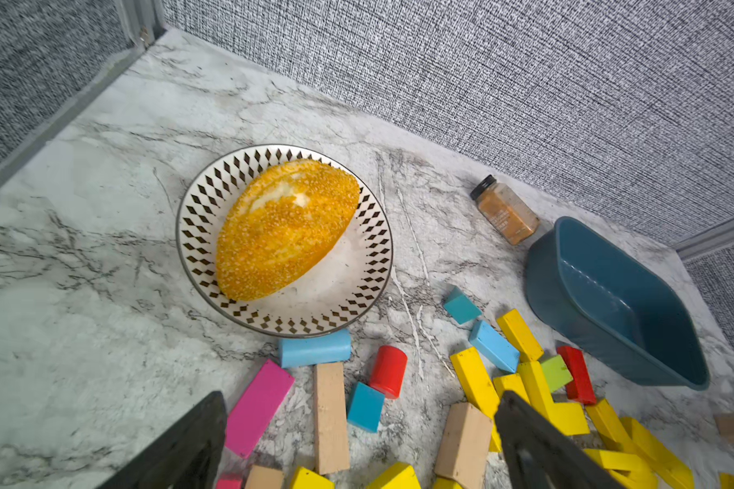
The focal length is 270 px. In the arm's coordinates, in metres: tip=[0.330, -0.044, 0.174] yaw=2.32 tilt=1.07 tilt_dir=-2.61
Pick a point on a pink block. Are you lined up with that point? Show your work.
Pink block: at (259, 402)
Spot straight below the gripper: (285, 420)
Error right in the image ~ -0.023 m
Error up in the image ~ 0.010 m
Image right, in the arm's axes = (cos(yaw), sin(yaw)) = (cos(2.32), sin(2.32)) = (-0.681, 0.732)
Image up, in the arm's axes = (-sin(yaw), cos(yaw)) = (-0.732, -0.681)
Move = error right * image right + error up * image up = -0.023 * (-0.681, 0.732) + 0.010 * (-0.732, -0.681) = (0.008, -0.024) m
New position = tip + move = (0.330, -0.044) + (0.008, -0.024) = (0.338, -0.068) m
Distance to move = sqrt(0.008**2 + (-0.024)**2) = 0.025 m
Lined up (within 0.02 m)? 0.025 >= 0.02, so no
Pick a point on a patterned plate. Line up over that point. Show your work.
Patterned plate: at (330, 297)
Spot straight below the gripper: (285, 420)
Error right in the image ~ 0.030 m
Error up in the image ~ 0.099 m
Image right, in the arm's axes = (cos(yaw), sin(yaw)) = (cos(2.32), sin(2.32)) = (-0.681, 0.732)
Image up, in the arm's axes = (-sin(yaw), cos(yaw)) = (-0.732, -0.681)
Move = error right * image right + error up * image up = 0.030 * (-0.681, 0.732) + 0.099 * (-0.732, -0.681) = (-0.093, -0.045) m
New position = tip + move = (0.330, -0.044) + (-0.093, -0.045) = (0.237, -0.089) m
Distance to move = sqrt((-0.093)**2 + (-0.045)**2) = 0.103 m
Lined up before moving (within 0.02 m)? 0.103 >= 0.02, so no
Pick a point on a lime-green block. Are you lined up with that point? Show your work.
Lime-green block: at (554, 368)
Spot straight below the gripper: (285, 420)
Error right in the image ~ 0.308 m
Error up in the image ~ 0.052 m
Image right, in the arm's axes = (cos(yaw), sin(yaw)) = (cos(2.32), sin(2.32)) = (-0.681, 0.732)
Image up, in the arm's axes = (-sin(yaw), cos(yaw)) = (-0.732, -0.681)
Move = error right * image right + error up * image up = 0.308 * (-0.681, 0.732) + 0.052 * (-0.732, -0.681) = (-0.248, 0.190) m
New position = tip + move = (0.330, -0.044) + (-0.248, 0.190) = (0.082, 0.146) m
Distance to move = sqrt((-0.248)**2 + 0.190**2) = 0.312 m
Lined up (within 0.02 m)? 0.312 >= 0.02, so no
